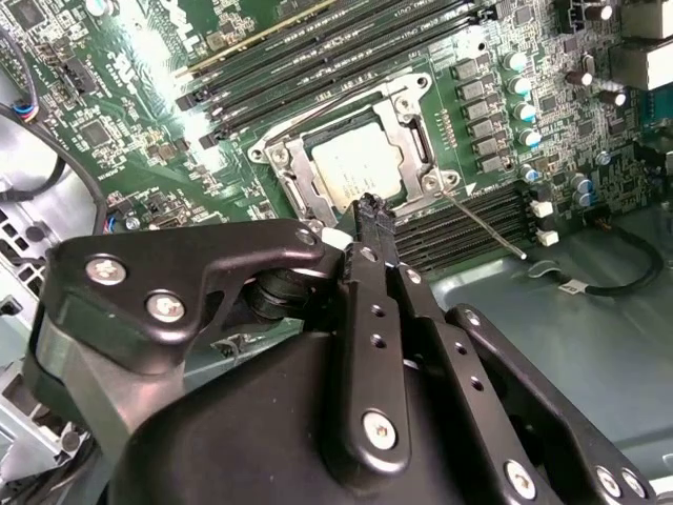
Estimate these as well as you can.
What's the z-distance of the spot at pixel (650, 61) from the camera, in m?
roughly 0.180 m
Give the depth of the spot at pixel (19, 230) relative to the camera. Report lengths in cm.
roughly 25.1 cm
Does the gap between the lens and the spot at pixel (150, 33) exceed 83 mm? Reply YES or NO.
YES
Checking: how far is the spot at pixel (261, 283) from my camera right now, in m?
roughly 0.106 m
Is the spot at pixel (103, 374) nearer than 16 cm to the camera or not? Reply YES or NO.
YES
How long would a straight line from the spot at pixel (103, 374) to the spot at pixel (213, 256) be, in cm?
roughly 3.1 cm
